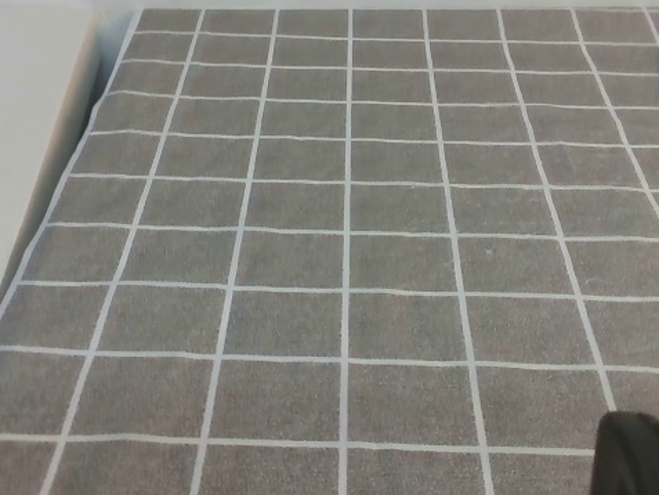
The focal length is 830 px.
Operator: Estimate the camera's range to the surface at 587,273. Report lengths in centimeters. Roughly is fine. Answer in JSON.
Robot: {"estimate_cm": 38}
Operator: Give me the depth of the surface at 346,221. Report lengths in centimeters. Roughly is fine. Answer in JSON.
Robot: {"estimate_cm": 41}
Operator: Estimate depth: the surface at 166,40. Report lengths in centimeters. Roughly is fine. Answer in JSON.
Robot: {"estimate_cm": 57}
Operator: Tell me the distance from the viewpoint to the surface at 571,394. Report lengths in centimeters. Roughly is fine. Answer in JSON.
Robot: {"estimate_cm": 33}
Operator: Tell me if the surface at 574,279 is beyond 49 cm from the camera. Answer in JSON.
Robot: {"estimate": false}
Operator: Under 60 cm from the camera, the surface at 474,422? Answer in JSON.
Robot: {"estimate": true}
